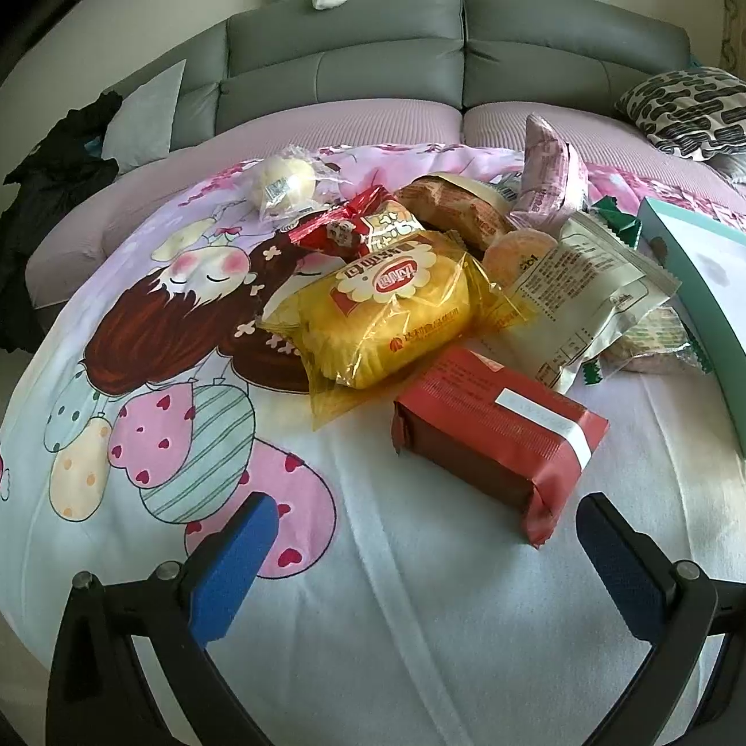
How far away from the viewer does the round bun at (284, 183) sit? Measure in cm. about 21.4 cm
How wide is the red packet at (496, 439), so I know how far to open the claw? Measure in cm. about 4.5 cm
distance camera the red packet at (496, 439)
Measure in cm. about 11.5 cm
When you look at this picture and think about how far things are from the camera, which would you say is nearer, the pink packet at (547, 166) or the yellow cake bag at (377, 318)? the yellow cake bag
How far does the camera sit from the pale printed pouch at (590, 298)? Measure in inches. about 5.0 in
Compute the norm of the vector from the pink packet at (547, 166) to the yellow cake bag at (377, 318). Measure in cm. about 15.3 cm
